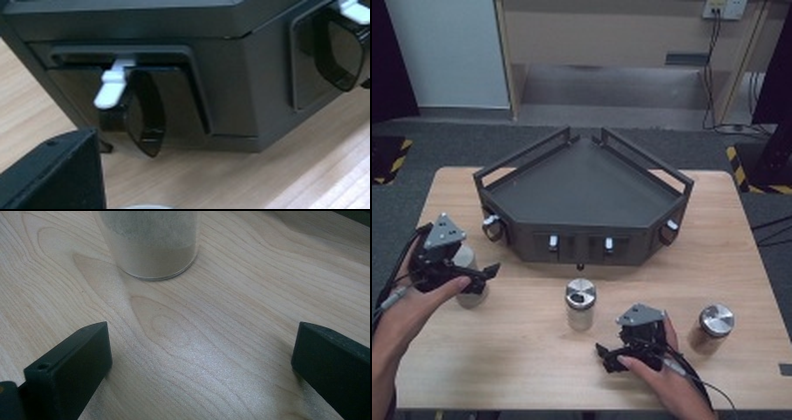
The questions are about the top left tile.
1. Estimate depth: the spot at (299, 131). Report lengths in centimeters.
26.9 cm.
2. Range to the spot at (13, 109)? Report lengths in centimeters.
33.4 cm.
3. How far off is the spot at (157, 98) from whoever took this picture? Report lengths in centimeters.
21.0 cm.
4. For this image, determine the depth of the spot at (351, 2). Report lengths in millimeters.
187 mm.
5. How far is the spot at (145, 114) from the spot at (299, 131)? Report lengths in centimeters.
11.9 cm.
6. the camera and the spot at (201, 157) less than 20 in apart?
Yes.
